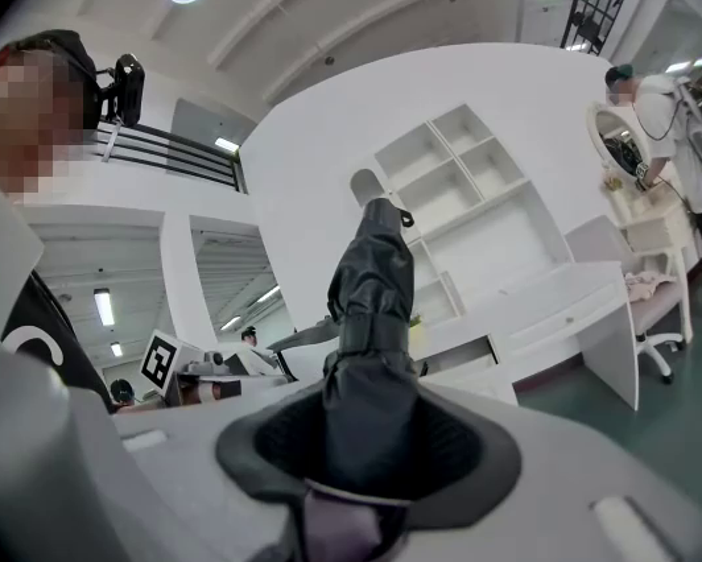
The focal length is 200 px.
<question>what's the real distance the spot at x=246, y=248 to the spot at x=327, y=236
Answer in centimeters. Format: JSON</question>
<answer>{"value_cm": 180.3}</answer>
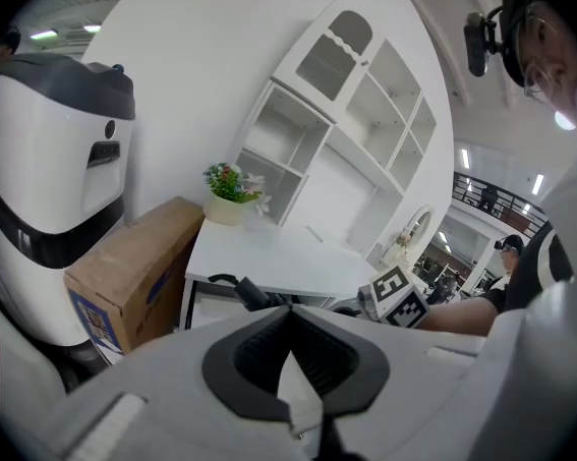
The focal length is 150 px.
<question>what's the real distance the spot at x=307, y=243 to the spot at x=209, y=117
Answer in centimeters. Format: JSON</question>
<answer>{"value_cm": 75.5}</answer>
